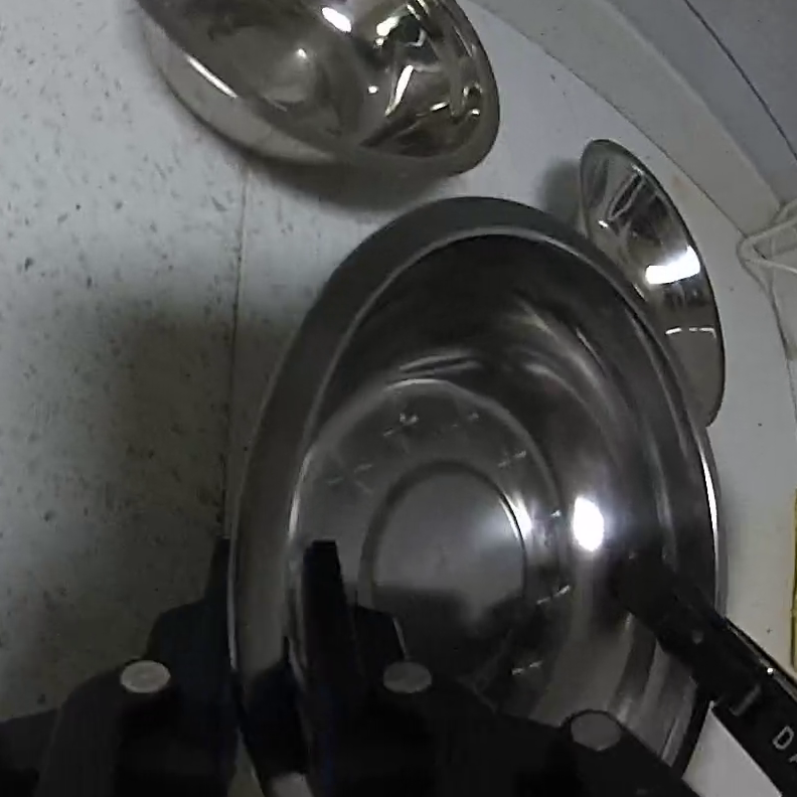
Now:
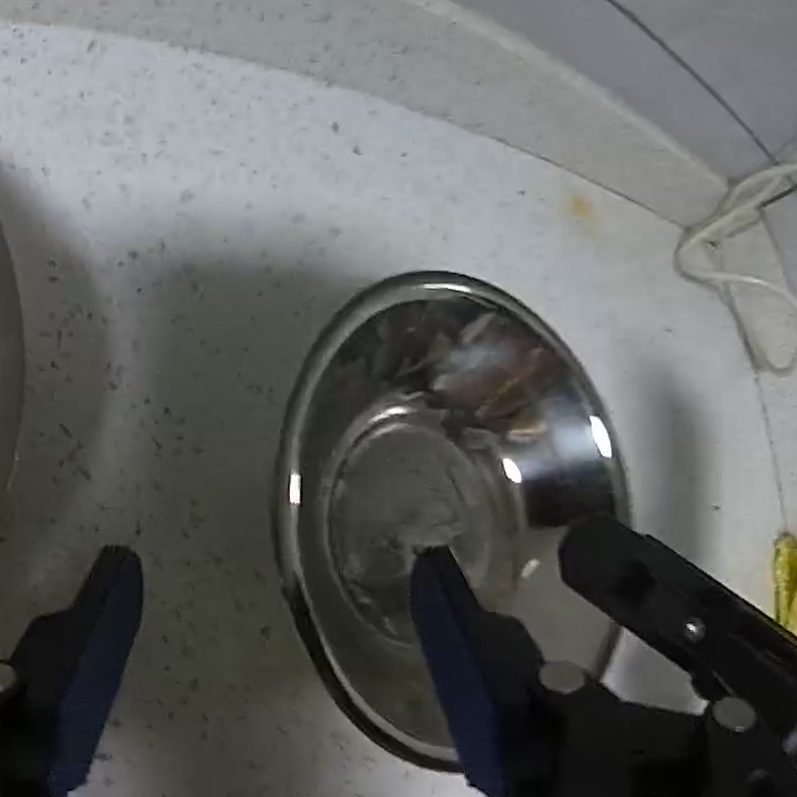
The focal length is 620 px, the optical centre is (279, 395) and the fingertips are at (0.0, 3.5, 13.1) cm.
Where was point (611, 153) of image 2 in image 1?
[706, 158]
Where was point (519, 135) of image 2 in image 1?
[651, 127]
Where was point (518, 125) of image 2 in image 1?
[652, 119]
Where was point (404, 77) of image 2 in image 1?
[592, 63]
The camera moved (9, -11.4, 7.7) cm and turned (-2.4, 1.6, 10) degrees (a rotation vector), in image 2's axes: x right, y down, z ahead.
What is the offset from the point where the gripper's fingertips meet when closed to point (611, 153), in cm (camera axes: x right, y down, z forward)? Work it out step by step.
Match in image 1: (706, 158)
Lens distortion: too large to triangulate
Depth by eye ≈ 26.4 cm
Right of the camera ≈ 16.8 cm
Down from the camera ≈ -12.3 cm
From the fingertips = (right, down, depth) - fingertips = (16.8, -12.3, 26.4) - (0.0, 3.5, 13.1) = (16.8, -15.8, 13.3) cm
If I closed now, would that point be between the fingertips? no
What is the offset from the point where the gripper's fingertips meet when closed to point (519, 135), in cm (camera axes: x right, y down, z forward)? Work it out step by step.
Match in image 1: (651, 127)
Lens distortion: too large to triangulate
Depth by eye ≈ 24.5 cm
Right of the camera ≈ 10.8 cm
Down from the camera ≈ -11.7 cm
From the fingertips = (right, down, depth) - fingertips = (10.8, -11.7, 24.5) - (0.0, 3.5, 13.1) = (10.8, -15.2, 11.4) cm
If I closed now, would that point be between the fingertips? no
